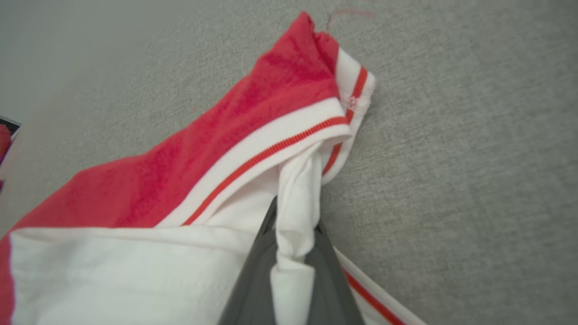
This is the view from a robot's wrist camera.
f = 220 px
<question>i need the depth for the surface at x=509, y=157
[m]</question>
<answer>Roughly 0.070 metres.</answer>
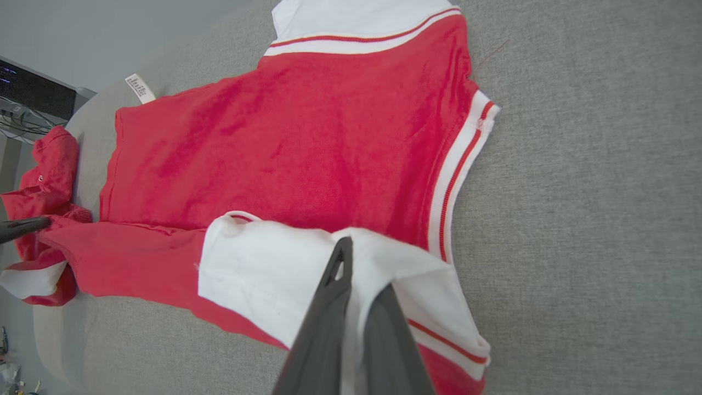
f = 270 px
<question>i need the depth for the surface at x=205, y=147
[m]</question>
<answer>Roughly 0.243 metres.</answer>
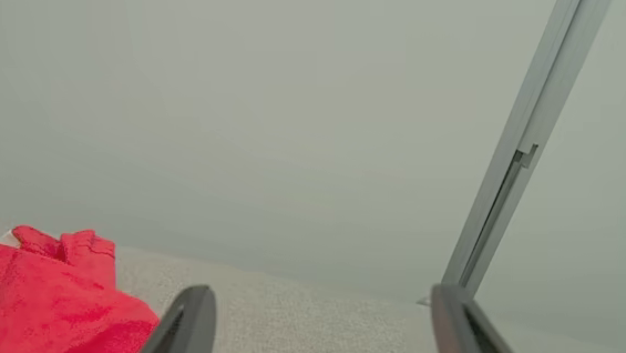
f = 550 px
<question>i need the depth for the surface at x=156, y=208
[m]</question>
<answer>Roughly 0.746 metres.</answer>
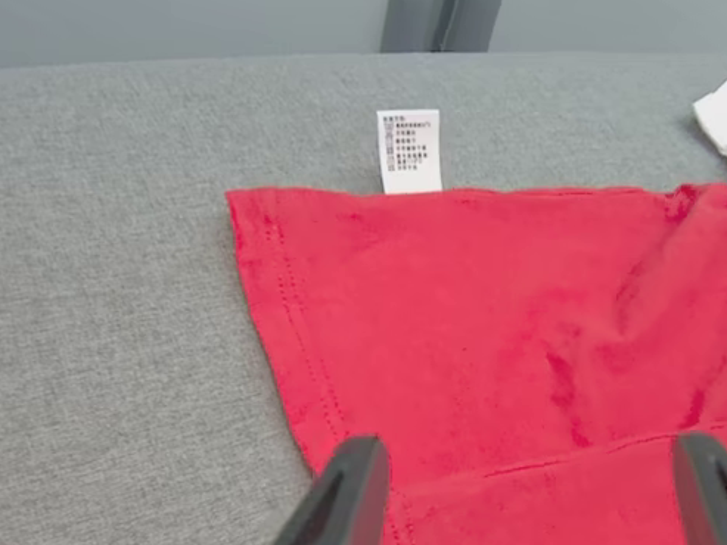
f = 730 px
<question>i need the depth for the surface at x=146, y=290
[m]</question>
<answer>Roughly 0.268 metres.</answer>
